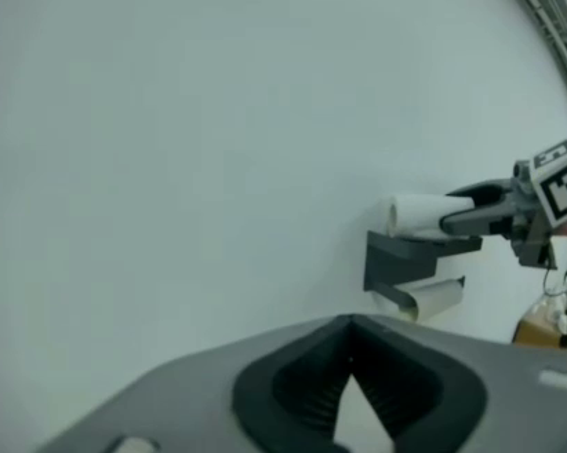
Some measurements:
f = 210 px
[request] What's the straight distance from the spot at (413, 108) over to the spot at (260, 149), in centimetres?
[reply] 24.6 centimetres
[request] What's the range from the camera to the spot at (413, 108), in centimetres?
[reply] 25.2 centimetres
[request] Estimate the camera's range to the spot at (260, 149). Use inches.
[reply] 8.8 inches
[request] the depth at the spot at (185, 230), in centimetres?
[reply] 22.3 centimetres
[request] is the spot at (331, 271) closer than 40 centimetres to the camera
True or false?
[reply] true
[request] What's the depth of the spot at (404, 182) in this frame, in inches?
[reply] 10.5 inches
